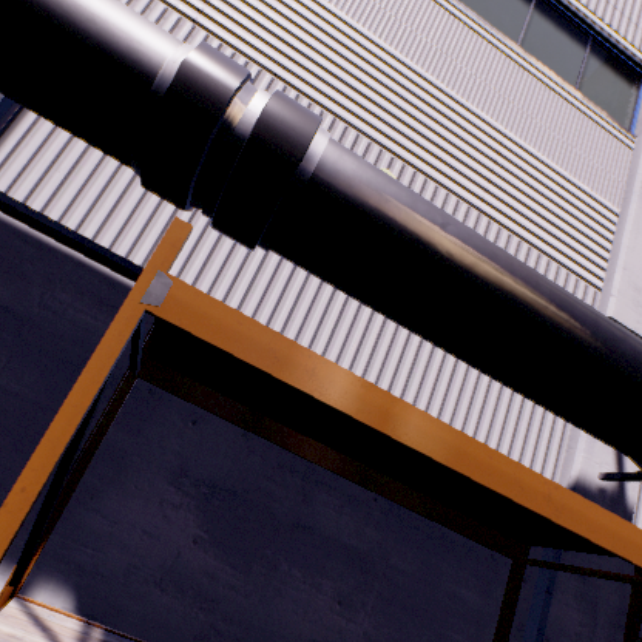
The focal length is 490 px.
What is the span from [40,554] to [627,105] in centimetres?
1029

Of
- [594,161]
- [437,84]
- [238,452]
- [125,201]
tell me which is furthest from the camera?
[594,161]

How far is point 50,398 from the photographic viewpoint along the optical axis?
13.5 ft

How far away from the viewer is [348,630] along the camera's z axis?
438 centimetres

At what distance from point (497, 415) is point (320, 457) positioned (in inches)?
92.5

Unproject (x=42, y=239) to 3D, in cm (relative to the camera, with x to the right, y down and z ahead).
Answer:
(-256, -71, 454)

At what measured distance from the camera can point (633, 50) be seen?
9.06 meters

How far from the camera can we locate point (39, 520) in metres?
3.27

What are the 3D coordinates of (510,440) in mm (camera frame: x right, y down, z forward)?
(2196, 1431, 5746)

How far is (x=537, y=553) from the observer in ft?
17.7

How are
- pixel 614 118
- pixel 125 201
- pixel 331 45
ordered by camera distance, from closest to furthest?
pixel 125 201
pixel 331 45
pixel 614 118

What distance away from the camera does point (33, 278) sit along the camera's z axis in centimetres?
439

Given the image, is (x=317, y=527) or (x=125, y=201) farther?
(x=125, y=201)

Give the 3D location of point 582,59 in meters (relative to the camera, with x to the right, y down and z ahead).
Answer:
(4.13, -4.07, 8.69)

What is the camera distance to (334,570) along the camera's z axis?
4.52m

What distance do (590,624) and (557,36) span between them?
849cm

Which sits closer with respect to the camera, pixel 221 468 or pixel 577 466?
pixel 221 468

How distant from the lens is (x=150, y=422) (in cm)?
435

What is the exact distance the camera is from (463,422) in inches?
220

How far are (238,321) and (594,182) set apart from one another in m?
6.80

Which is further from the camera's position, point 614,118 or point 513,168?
point 614,118

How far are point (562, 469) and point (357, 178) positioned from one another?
430 cm

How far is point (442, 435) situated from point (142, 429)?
8.72ft
